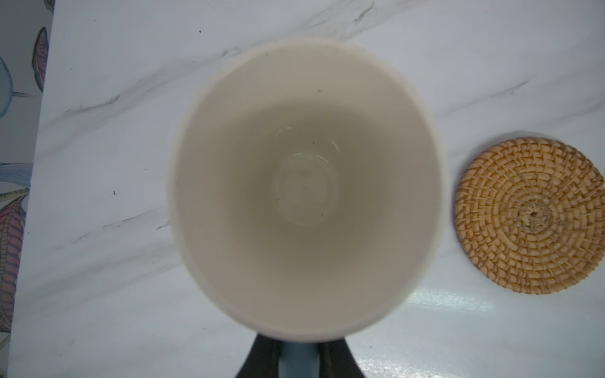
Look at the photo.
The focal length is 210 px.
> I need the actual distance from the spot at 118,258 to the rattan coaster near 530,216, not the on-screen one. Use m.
approximately 0.322m
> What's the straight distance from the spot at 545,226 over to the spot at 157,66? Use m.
approximately 0.324m
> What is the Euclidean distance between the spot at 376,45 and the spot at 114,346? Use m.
approximately 0.313m
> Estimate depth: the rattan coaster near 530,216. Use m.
approximately 0.156m
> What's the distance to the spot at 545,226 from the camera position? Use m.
approximately 0.155m
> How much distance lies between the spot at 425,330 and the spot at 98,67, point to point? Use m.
approximately 0.334m
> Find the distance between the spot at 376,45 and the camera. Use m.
approximately 0.171m
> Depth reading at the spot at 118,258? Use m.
approximately 0.175m
